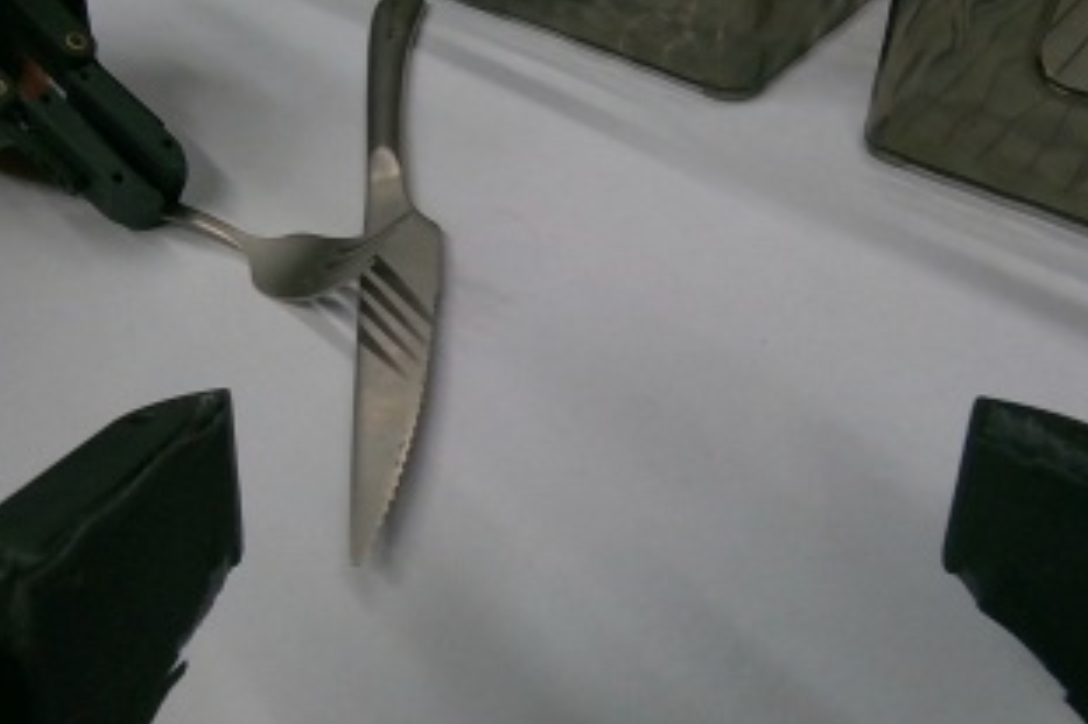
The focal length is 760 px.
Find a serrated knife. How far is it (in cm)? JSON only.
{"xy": [397, 285], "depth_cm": 19.1}
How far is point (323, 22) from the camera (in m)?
0.293
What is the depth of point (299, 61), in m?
0.277
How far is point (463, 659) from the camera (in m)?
0.134
